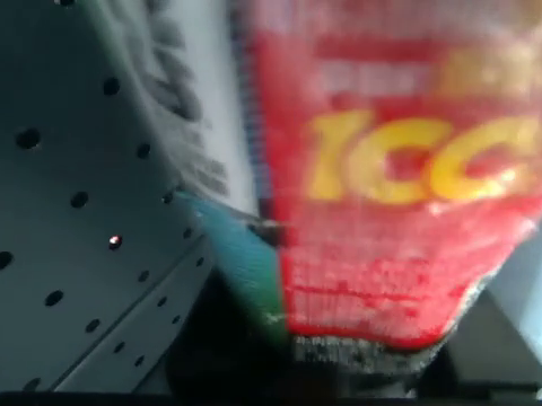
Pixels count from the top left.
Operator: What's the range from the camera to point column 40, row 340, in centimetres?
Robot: 12.4
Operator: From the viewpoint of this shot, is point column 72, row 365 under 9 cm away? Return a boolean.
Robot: false
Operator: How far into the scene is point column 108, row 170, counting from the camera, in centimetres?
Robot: 11.6
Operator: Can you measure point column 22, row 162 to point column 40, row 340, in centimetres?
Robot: 6.3
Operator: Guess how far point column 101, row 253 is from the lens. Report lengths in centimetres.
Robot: 12.8
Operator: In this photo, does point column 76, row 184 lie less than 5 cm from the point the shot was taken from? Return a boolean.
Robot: false
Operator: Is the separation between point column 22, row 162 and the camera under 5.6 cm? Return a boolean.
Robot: false
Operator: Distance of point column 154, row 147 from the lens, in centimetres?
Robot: 12.9
